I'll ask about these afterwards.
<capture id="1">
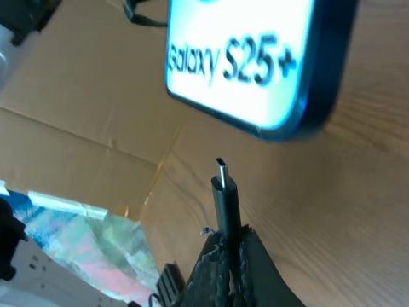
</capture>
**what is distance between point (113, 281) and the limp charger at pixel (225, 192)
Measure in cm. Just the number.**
112.1

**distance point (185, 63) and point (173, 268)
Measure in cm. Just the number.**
62.9

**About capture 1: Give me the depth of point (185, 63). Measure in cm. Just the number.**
9.7

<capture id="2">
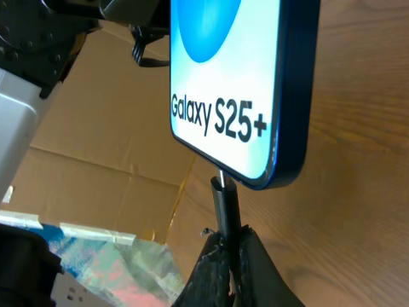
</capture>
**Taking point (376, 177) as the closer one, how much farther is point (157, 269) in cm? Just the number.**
69.4

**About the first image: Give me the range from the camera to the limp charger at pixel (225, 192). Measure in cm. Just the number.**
8.7

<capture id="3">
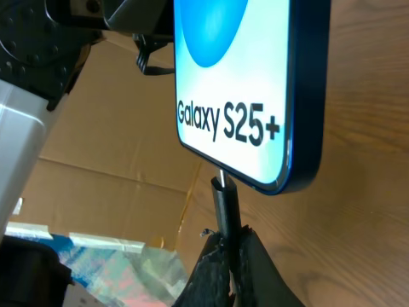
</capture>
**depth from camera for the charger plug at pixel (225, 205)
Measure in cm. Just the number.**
8.6

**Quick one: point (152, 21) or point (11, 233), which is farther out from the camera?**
point (11, 233)

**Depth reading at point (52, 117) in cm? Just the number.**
21.6

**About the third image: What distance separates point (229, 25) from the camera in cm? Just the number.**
7.0

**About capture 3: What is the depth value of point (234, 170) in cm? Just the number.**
7.8

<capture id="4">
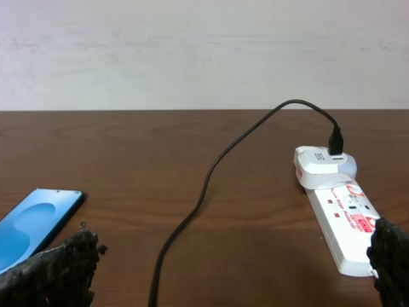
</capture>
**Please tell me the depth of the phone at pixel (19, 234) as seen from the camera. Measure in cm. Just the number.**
31.7

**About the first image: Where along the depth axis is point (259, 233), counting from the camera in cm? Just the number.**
45.4

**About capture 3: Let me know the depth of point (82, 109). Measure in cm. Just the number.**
82.6

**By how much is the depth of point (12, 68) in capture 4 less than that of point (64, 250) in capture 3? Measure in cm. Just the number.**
31.6

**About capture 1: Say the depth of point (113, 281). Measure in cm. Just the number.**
104.8

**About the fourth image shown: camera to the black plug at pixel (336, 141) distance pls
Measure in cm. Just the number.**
32.1

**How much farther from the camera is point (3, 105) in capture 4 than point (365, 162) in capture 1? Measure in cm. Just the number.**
31.4

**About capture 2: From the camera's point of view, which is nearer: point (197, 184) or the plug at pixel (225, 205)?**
plug at pixel (225, 205)

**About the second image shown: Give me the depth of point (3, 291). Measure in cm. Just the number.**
27.9

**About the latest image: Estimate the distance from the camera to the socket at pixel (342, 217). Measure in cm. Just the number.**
28.6

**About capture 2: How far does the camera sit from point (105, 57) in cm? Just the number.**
81.1

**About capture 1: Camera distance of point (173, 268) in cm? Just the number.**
64.8

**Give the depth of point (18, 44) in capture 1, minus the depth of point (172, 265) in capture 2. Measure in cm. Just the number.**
-84.8

